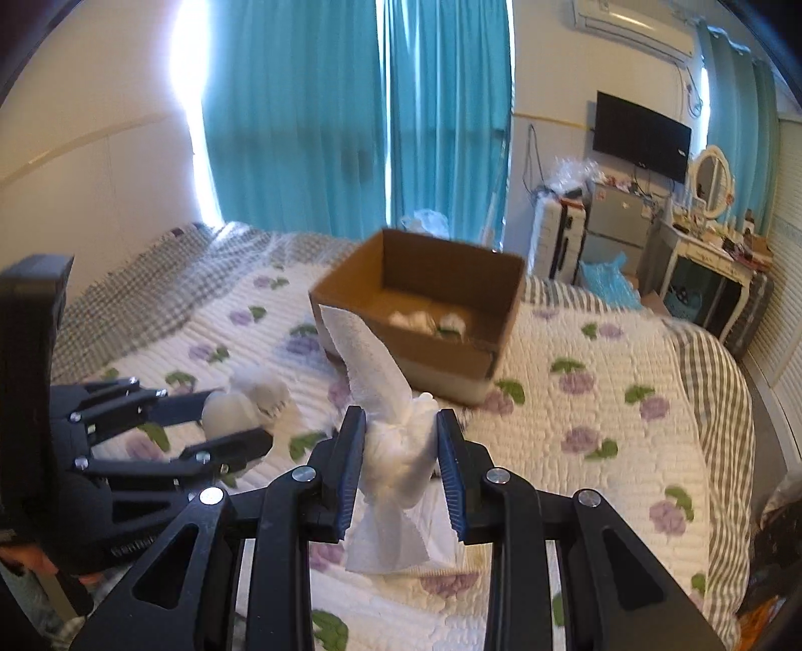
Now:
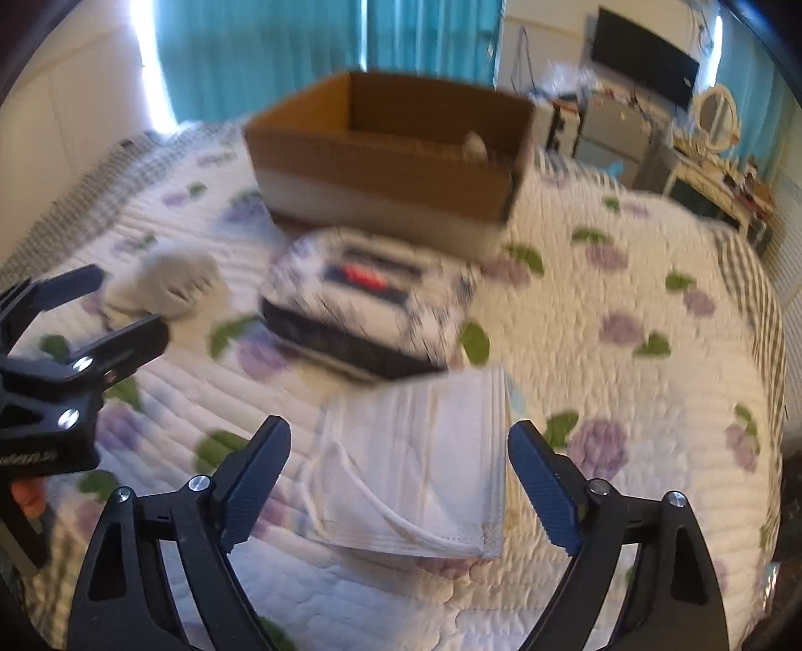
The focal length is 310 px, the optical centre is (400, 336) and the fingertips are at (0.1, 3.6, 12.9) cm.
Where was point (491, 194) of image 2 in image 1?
[479, 365]
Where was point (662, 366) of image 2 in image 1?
[605, 465]
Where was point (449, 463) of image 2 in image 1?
[442, 526]
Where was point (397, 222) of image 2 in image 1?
[417, 377]
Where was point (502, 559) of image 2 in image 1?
[476, 587]
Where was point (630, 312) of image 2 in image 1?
[590, 425]
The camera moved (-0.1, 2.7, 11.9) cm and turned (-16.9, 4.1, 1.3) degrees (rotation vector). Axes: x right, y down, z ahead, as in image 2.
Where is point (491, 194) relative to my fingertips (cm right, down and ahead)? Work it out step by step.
Match in image 1: (479, 365)
Lens distortion: too large to triangulate
Depth ≈ 17.1 cm
Right of the camera ≈ 5.6 cm
Down from the camera ≈ -8.8 cm
From the fingertips = (right, down, depth) - fingertips = (5.6, -8.8, 17.1) - (0.1, 3.6, 12.9) = (5.5, -12.4, 4.2) cm
Between the fingers? no
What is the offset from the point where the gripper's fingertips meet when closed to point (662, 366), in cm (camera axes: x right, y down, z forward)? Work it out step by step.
Match in image 1: (605, 465)
Lens distortion: too large to triangulate
Depth ≈ 17.4 cm
Right of the camera ≈ 20.2 cm
Down from the camera ≈ 2.3 cm
From the fingertips = (right, down, depth) - fingertips = (20.2, 2.3, 17.4) - (0.1, 3.6, 12.9) = (20.1, -1.3, 4.5) cm
Between the fingers? no
